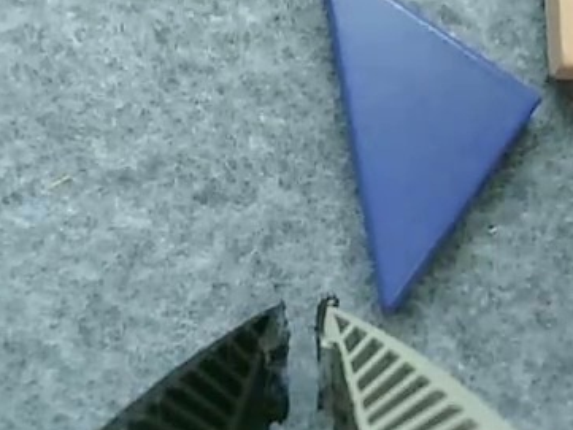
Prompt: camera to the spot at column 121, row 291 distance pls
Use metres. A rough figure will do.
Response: 0.14 metres

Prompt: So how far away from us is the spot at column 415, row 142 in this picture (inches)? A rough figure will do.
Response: 5 inches

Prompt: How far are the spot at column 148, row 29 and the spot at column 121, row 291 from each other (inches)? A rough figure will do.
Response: 2 inches

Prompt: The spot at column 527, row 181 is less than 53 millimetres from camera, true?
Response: no

